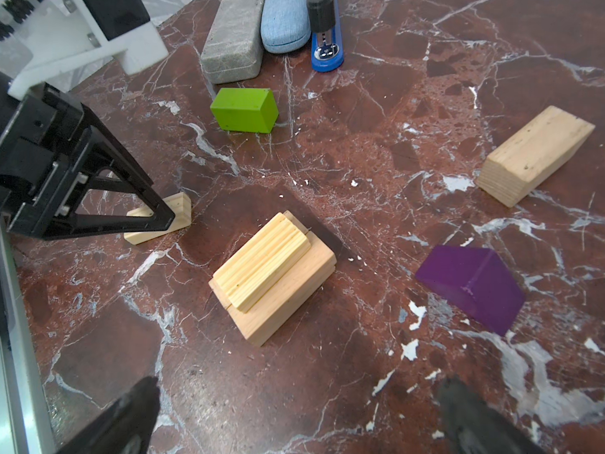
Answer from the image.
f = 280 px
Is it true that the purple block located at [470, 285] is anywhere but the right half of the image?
No.

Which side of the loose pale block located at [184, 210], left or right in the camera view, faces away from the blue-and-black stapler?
Left.

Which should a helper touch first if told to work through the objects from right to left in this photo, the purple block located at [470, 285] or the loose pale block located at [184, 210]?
The purple block.

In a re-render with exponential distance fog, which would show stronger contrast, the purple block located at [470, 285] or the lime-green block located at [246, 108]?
The purple block.

